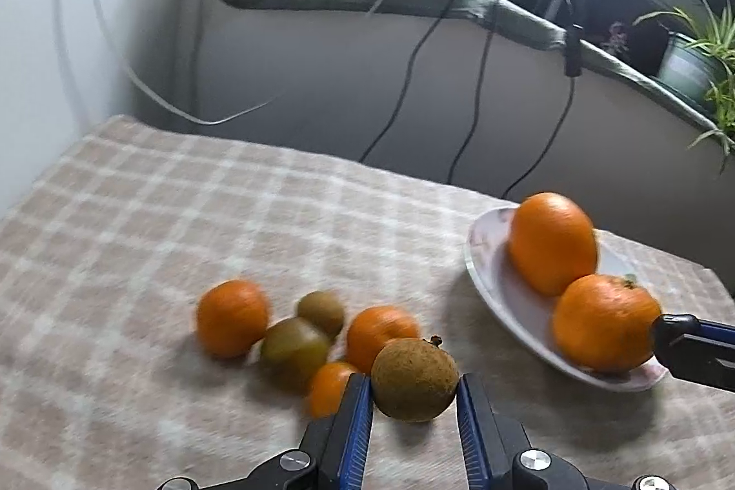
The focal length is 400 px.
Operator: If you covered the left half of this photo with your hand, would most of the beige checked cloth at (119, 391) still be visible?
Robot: no
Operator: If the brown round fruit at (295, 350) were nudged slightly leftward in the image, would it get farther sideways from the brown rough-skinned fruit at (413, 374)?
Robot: yes
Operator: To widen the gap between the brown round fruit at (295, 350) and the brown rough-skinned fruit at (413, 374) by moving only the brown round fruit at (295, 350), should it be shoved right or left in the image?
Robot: left
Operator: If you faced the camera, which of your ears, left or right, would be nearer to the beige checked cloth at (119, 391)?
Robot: right
